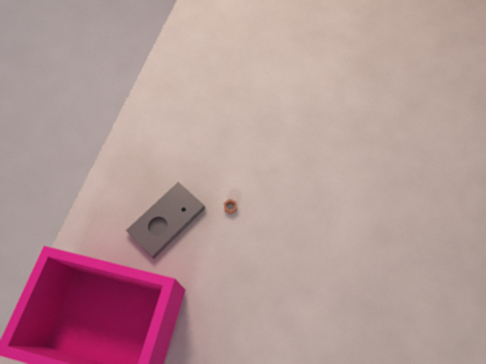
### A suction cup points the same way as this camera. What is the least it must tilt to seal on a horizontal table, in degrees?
24°

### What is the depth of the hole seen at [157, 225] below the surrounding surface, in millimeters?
5mm

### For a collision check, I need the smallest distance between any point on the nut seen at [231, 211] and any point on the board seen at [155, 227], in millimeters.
19mm

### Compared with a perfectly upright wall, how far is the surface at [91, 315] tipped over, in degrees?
90°

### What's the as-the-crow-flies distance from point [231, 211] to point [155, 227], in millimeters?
76mm

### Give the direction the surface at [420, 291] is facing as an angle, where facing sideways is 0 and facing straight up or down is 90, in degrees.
90°

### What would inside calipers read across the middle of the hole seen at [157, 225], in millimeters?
19mm

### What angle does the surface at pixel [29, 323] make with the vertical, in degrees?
0°

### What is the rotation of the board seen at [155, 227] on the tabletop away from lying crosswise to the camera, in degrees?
47°

